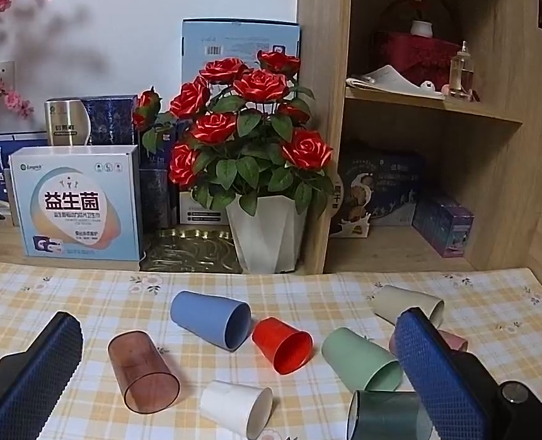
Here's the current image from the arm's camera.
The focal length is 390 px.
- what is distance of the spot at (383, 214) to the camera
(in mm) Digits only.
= 1014
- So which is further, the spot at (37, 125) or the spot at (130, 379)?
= spot at (37, 125)
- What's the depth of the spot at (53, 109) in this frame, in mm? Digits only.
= 729
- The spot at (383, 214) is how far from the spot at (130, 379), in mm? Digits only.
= 798
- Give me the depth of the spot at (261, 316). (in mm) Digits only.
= 616
